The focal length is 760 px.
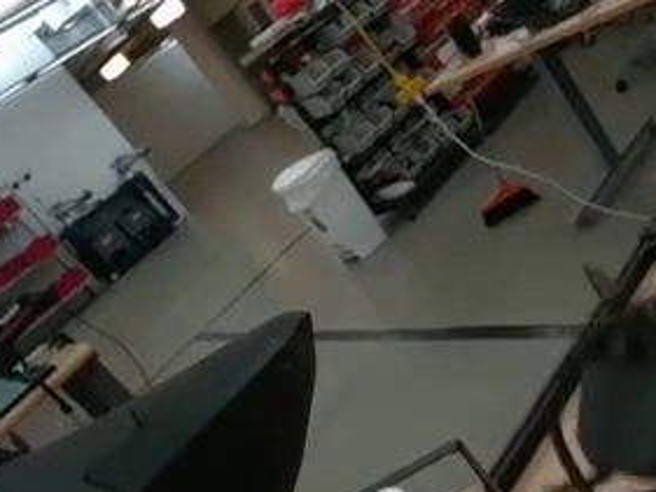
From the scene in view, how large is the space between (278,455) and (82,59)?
5338mm

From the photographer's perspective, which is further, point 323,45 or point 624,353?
point 323,45

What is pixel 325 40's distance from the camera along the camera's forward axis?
4.09 metres

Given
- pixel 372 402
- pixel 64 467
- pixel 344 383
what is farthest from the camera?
pixel 344 383

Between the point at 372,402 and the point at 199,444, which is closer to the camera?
the point at 199,444

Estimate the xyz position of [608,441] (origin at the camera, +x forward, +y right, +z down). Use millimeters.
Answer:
(333, 129, 90)

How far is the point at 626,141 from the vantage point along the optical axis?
3.15m

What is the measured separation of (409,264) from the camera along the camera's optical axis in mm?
3706

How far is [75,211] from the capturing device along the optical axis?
507.6cm

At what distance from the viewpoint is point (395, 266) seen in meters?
3.79

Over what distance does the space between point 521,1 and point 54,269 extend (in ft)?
11.33

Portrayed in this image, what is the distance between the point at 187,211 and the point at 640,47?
9.706 ft

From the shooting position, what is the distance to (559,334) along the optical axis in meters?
2.39

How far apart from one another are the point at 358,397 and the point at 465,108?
6.466 ft

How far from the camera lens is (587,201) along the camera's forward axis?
9.722 ft

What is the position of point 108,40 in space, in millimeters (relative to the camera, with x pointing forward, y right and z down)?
(5066, -1370, -1318)

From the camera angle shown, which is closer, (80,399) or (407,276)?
(80,399)

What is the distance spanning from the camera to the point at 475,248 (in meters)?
3.35

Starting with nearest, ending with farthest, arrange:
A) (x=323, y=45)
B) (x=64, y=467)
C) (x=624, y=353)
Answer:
(x=64, y=467) → (x=624, y=353) → (x=323, y=45)

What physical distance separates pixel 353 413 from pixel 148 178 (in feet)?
8.98

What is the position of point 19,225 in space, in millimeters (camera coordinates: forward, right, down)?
(4998, -1854, -137)

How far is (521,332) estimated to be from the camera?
2.56m

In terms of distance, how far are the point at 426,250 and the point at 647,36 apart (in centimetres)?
171.6
